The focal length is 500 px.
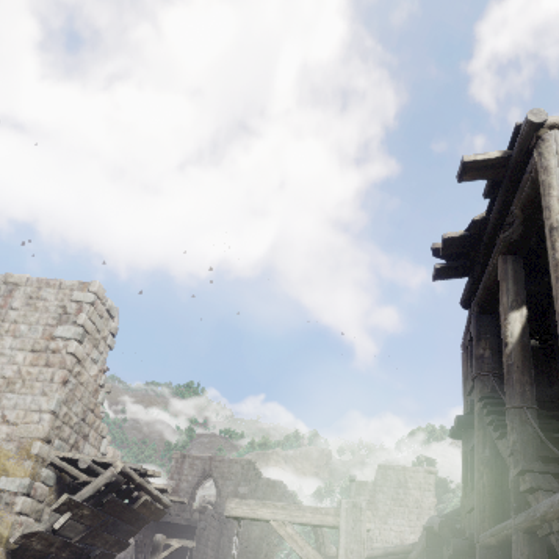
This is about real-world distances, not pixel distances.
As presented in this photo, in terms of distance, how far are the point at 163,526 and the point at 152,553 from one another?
598 inches

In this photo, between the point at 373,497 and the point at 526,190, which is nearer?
the point at 526,190

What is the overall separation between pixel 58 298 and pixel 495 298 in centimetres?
1181

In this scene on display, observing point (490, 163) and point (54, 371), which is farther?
point (54, 371)

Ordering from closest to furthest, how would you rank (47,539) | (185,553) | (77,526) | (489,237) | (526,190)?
(526,190)
(489,237)
(47,539)
(77,526)
(185,553)

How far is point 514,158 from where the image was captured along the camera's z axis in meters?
8.22

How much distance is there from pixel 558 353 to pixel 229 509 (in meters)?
8.40

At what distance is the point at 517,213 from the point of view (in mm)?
8386

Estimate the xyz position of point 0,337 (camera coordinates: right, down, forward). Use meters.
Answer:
(-7.71, 1.73, 14.19)

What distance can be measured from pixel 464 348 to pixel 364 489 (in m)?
29.9

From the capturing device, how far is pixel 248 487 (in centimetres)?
3390

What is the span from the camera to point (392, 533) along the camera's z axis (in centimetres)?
3144

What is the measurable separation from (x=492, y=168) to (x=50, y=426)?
1182 cm

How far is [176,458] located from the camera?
36.0 m

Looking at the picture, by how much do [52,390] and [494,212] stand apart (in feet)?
37.4

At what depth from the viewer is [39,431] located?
12.4 m

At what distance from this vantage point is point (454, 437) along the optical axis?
38.7ft

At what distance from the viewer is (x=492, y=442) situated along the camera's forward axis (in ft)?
30.2

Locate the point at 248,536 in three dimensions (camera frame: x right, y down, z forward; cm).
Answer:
(-215, 1774, 3239)

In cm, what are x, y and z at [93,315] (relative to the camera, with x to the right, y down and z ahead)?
(-538, 117, 1479)

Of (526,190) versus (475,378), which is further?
(475,378)

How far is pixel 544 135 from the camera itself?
7.69 meters

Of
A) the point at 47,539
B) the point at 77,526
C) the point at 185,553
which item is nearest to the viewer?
the point at 47,539
